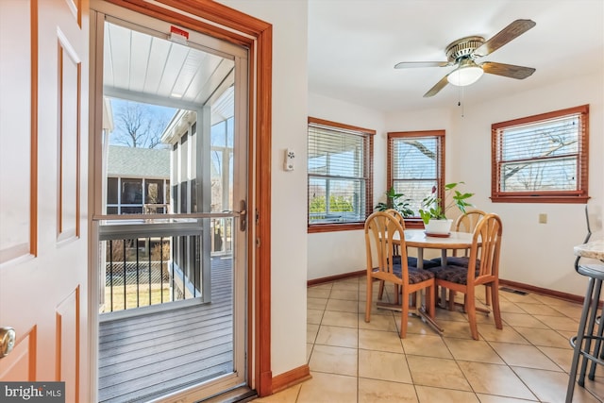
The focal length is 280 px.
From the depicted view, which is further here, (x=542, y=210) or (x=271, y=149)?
(x=542, y=210)

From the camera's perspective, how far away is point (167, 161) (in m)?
1.57

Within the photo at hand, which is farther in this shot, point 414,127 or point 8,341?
point 414,127

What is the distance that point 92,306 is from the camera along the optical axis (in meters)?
1.26

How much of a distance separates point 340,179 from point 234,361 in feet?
9.36

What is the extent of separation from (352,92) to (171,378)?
3520 millimetres

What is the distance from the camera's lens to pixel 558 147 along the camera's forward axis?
3279mm

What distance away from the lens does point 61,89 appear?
2.77 ft

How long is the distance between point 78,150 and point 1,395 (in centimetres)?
76

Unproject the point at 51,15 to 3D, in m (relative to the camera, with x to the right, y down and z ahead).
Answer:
(-0.67, -0.50, 0.74)

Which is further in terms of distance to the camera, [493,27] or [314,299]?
[314,299]

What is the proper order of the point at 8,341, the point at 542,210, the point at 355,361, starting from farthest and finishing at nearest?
the point at 542,210 > the point at 355,361 > the point at 8,341

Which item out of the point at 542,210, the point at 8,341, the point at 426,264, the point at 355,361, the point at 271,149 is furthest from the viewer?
the point at 542,210

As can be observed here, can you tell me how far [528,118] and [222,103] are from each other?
3.80 metres

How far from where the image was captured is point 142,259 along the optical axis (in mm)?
1833

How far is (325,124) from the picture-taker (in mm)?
3791

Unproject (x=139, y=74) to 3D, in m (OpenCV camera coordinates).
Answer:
(-0.89, -0.70, 1.51)

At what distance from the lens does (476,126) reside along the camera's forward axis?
157 inches

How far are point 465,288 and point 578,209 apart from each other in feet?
6.70

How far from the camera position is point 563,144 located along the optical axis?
3.24 m

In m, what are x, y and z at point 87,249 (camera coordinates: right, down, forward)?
(-0.90, 0.20, 1.16)

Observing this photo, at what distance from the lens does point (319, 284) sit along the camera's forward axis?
372cm

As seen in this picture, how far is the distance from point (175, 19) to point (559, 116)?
13.4ft
